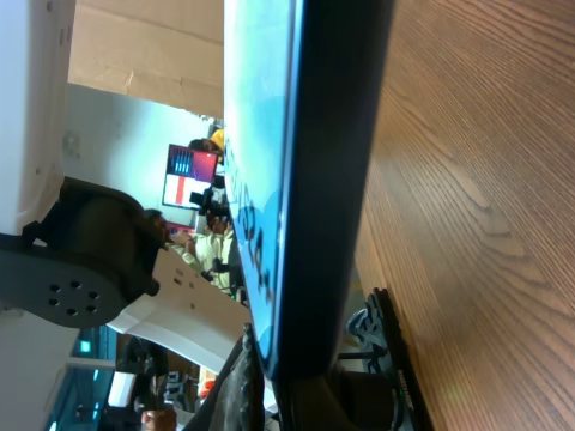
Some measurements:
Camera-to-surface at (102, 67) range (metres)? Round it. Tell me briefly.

The surface at (102, 67) lies at roughly 0.64m from the camera.

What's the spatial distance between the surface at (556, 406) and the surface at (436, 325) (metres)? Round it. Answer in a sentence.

The actual distance between the surface at (556, 406) and the surface at (436, 325) is close to 0.15m.

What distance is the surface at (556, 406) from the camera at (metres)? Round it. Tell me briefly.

The depth of the surface at (556, 406) is 0.29m.

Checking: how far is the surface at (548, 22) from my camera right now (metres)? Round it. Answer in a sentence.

The surface at (548, 22) has a depth from the camera of 0.36m.

